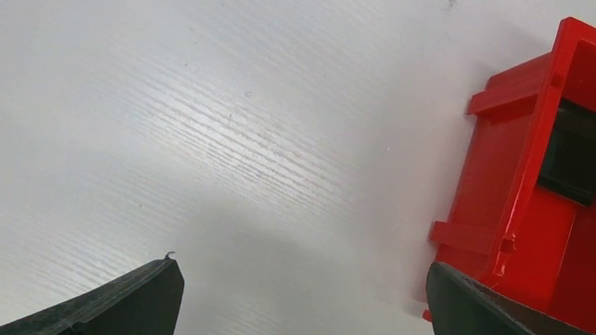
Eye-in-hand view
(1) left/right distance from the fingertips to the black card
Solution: 176 mm to the right.
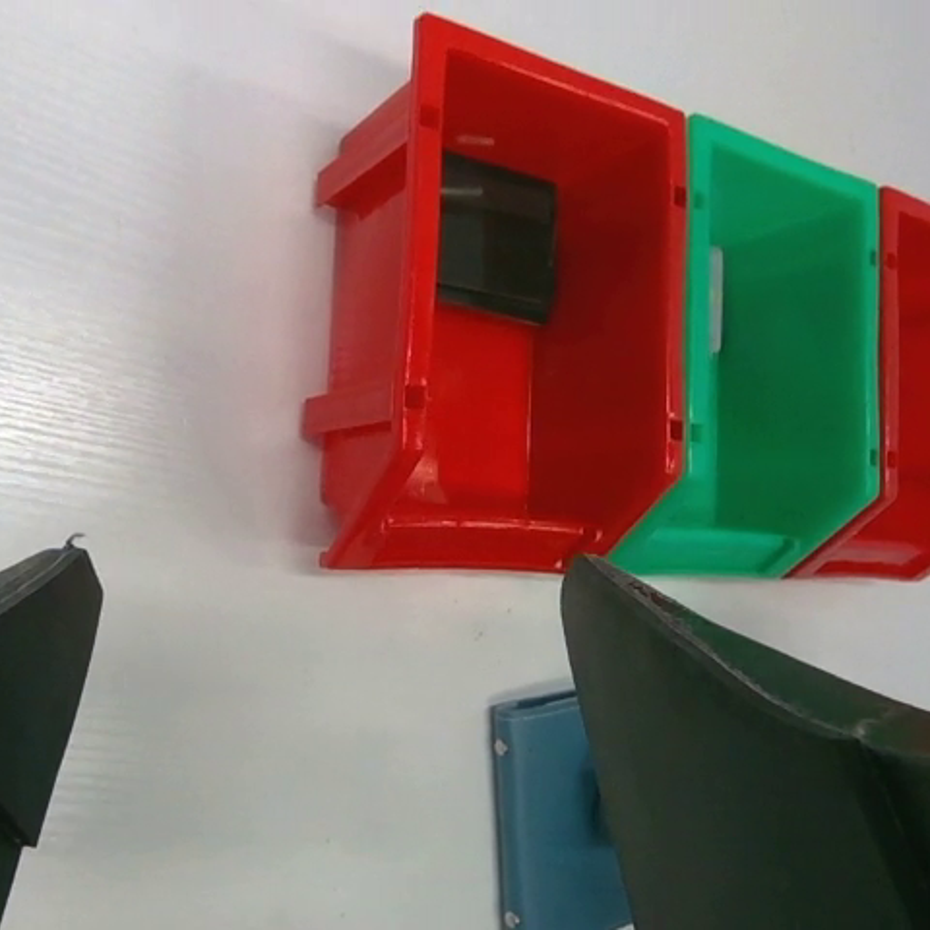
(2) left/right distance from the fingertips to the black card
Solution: 61 mm to the right.
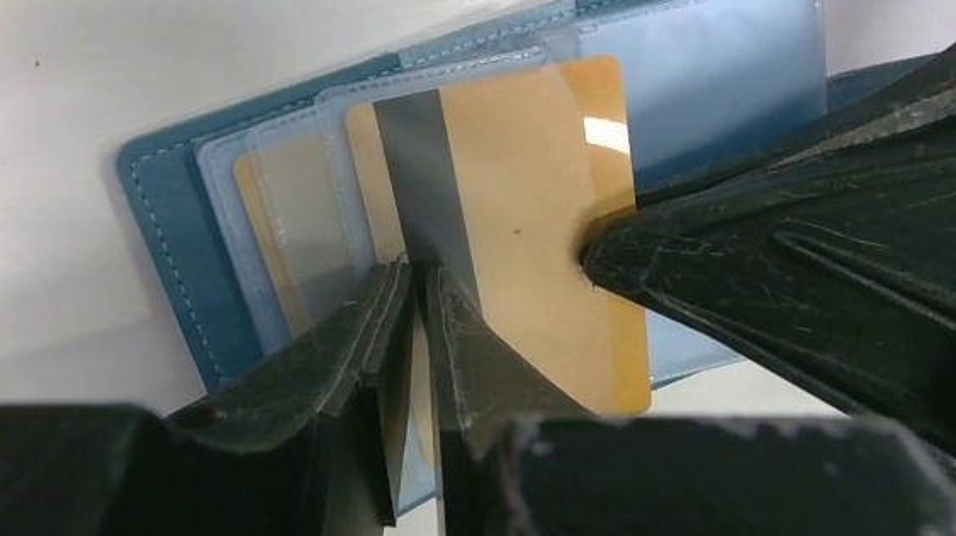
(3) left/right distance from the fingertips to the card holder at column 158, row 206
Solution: 46 mm to the left.
